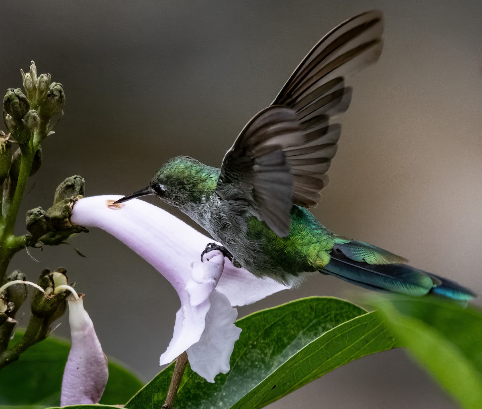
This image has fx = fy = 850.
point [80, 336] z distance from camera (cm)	22.6
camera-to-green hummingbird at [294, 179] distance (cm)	23.5
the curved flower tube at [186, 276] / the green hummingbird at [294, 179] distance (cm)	4.0
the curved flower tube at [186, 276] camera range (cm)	22.5
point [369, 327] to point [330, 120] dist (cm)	5.7
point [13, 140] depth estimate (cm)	22.7
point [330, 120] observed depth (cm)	22.2
